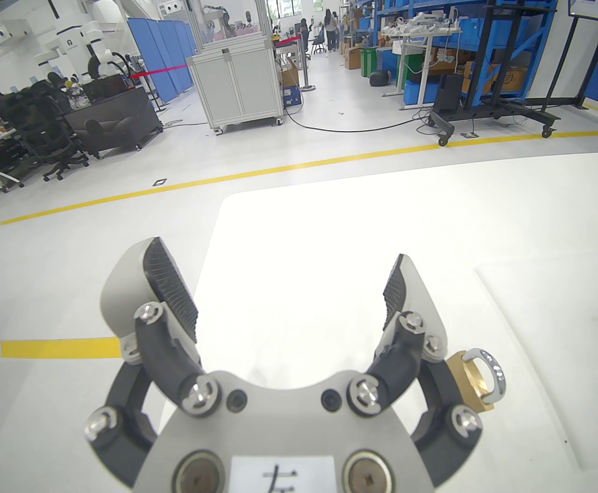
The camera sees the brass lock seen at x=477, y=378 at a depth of 0.167 metres.
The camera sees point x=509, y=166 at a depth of 0.383 metres.
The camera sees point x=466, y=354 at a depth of 0.172 metres.
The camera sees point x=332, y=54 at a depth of 6.498 metres.
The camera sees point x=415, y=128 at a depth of 2.218 metres.
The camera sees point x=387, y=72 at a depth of 3.606 metres.
